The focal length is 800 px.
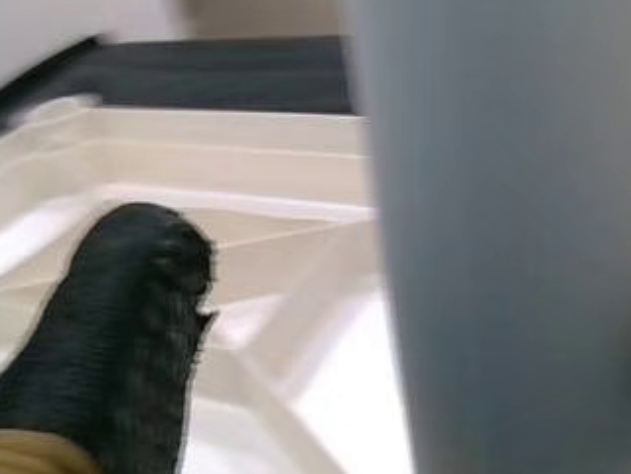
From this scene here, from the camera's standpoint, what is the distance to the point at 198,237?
97 mm

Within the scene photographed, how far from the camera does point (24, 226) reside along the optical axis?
48.6 centimetres

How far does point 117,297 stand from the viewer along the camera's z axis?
0.080 meters

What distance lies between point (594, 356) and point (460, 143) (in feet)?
0.087

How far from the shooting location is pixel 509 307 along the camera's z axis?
0.076 m

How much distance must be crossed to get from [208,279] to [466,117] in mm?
41

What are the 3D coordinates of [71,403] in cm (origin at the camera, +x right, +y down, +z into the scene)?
(-1.9, 1.3, 6.5)

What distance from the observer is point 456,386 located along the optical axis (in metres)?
0.082

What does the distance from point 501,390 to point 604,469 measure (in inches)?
0.66

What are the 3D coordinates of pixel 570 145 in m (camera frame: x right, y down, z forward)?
(0.023, -0.008, 0.070)

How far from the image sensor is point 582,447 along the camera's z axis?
0.084 meters

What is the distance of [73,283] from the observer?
82 mm

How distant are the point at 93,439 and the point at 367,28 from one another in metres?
0.042

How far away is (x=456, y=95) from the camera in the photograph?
0.226 ft

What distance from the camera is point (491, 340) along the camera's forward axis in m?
0.078

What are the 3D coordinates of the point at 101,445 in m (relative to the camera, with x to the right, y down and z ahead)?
(-0.016, 0.016, 0.064)
